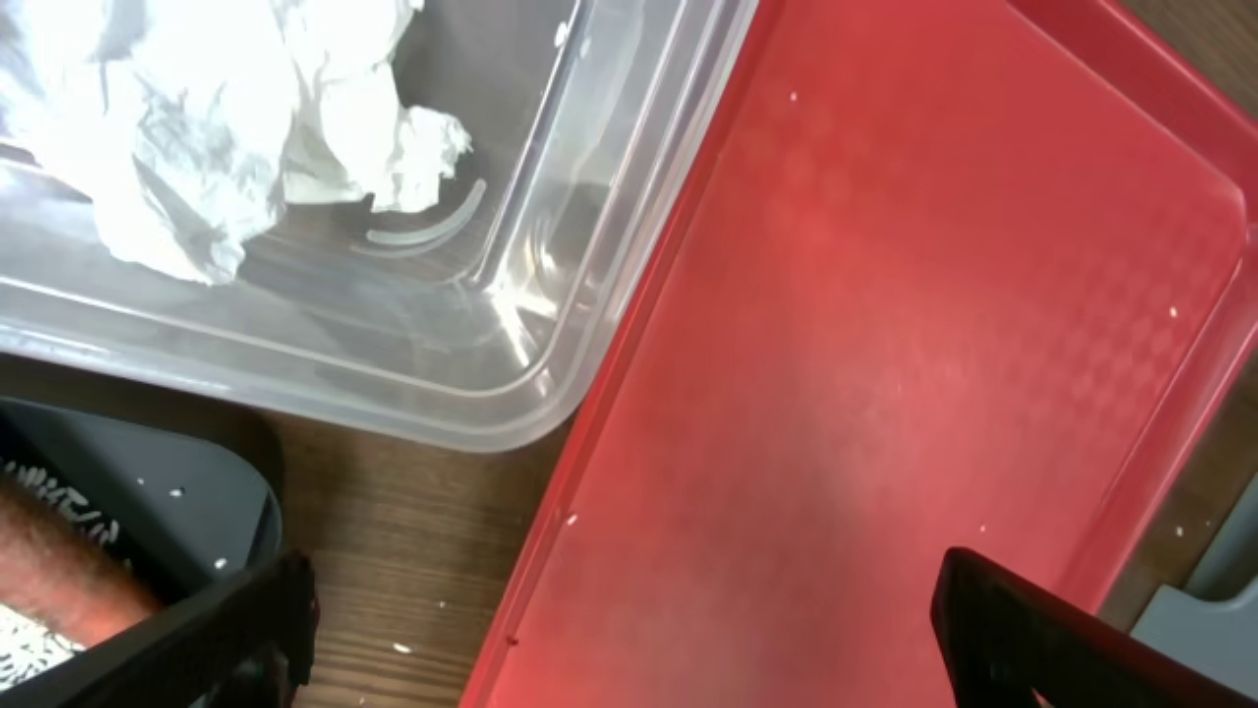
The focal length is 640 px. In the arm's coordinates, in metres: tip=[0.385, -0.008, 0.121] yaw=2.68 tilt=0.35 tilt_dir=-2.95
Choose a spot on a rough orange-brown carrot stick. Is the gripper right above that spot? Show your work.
Rough orange-brown carrot stick: at (67, 587)
Where the gripper would land: (520, 362)
Error right in the picture ≈ -0.134 m
Error up in the picture ≈ -0.057 m
Picture right, in the arm's axes = (cos(yaw), sin(yaw)) = (cos(2.68), sin(2.68)) = (-0.895, 0.445)
Picture up, in the arm's axes = (-sin(yaw), cos(yaw)) = (-0.445, -0.895)
Move = error right × picture right + error up × picture up = -0.134 × (-0.895, 0.445) + (-0.057) × (-0.445, -0.895) = (0.145, -0.009) m
Target = tip + move = (0.385, -0.008) + (0.145, -0.009) = (0.530, -0.017) m
Length of the move = √(0.145² + (-0.009)²) = 0.145 m
Lined up (within 0.02 m)? 0.145 ≥ 0.02, so no
